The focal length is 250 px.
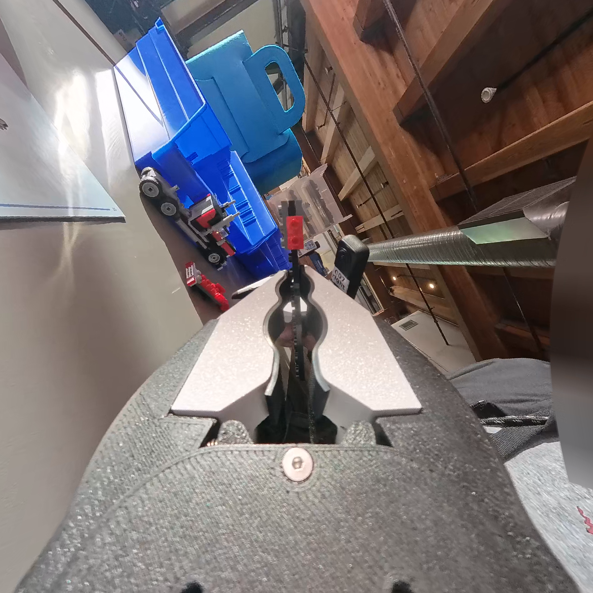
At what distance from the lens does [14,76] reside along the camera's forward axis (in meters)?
0.167

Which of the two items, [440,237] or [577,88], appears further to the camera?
[440,237]

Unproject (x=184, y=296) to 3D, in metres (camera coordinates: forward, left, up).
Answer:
(0.226, 0.102, 0.000)

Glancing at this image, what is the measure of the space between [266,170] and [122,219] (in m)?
0.558

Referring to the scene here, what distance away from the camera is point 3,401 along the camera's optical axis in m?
0.081

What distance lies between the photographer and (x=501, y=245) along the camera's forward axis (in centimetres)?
210.1

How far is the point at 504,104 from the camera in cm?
243.5

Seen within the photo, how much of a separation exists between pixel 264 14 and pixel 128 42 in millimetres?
2578

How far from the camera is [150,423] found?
6.1cm

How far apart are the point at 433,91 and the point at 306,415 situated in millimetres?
4090

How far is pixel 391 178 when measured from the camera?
382.6cm

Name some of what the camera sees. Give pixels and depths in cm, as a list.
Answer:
- black strip (293, 256): 12.7 cm

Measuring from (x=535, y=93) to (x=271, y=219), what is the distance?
3188 millimetres

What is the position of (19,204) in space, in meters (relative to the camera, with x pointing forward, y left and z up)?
(0.121, 0.135, 0.045)

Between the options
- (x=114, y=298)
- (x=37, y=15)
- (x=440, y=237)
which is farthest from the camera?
(x=440, y=237)

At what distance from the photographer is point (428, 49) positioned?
288.8 centimetres

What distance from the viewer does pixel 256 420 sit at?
2.85 inches

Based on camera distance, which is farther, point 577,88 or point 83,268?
point 577,88
